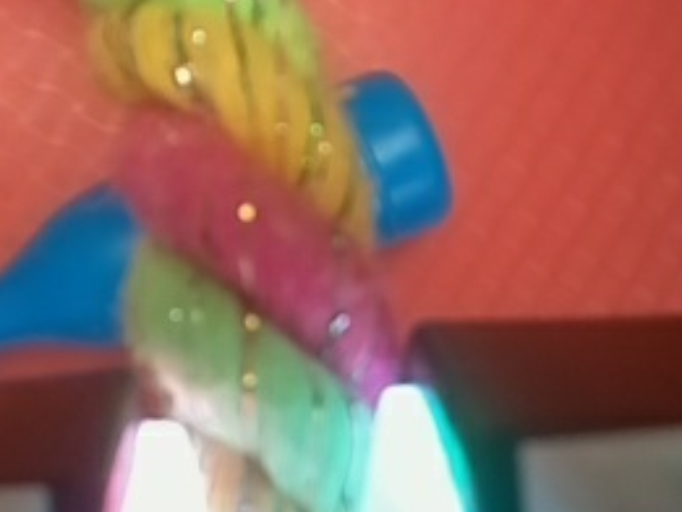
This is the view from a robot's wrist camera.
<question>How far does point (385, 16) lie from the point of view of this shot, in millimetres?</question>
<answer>188 millimetres, roughly.</answer>
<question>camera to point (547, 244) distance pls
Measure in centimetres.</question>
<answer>It's roughly 19.8 centimetres from the lens.</answer>
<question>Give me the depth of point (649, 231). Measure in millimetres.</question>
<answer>That's 201 millimetres.</answer>
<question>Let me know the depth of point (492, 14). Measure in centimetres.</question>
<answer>Close to 19.1 centimetres.</answer>
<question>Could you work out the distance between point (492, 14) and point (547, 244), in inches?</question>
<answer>Around 2.1 inches.</answer>
